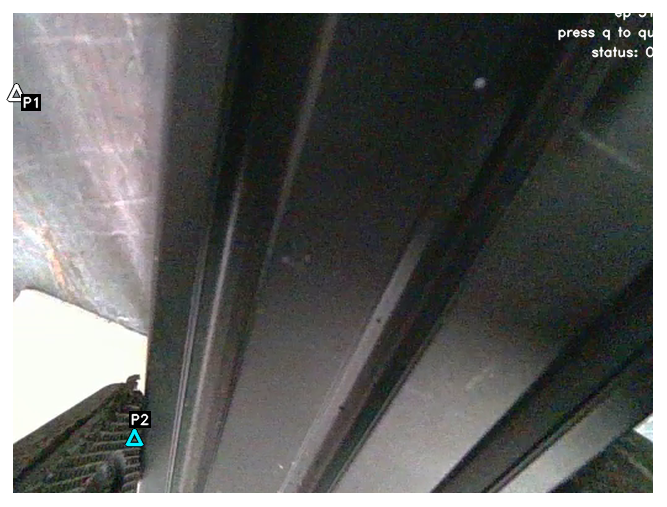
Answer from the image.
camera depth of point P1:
7.5 centimetres
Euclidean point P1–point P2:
6.6 centimetres
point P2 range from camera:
9.1 centimetres
